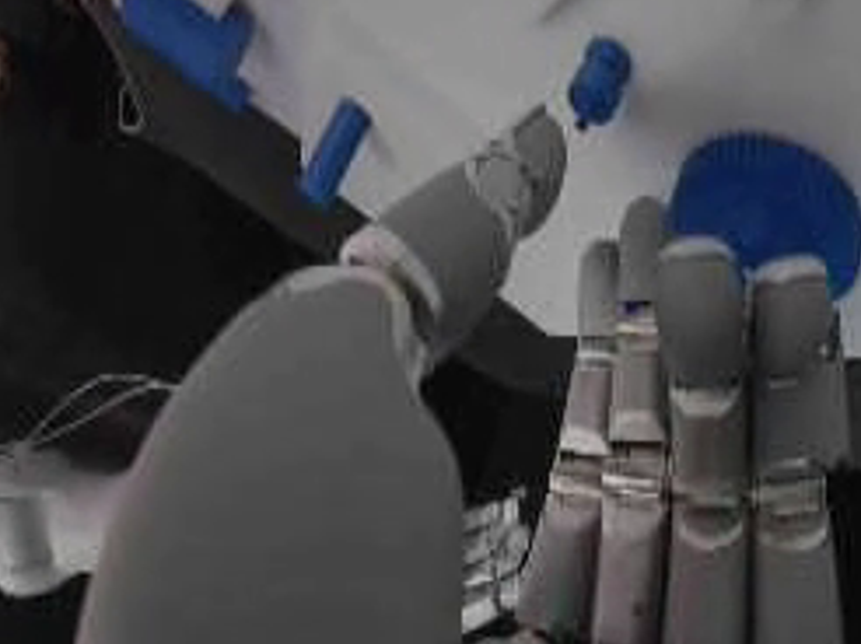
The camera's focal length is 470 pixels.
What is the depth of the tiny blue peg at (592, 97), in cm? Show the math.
True size ≈ 2.2 cm
Edges: (577, 128), (619, 43)
Size in the image = √((619 − 577)² + (128 − 43)²) = 95 px
Distance = focal length × true size / size in the image = 470 × 2.2 / 95 = 10.9 cm
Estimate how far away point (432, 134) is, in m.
0.180
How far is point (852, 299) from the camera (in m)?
0.137
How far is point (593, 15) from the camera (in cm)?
10.8
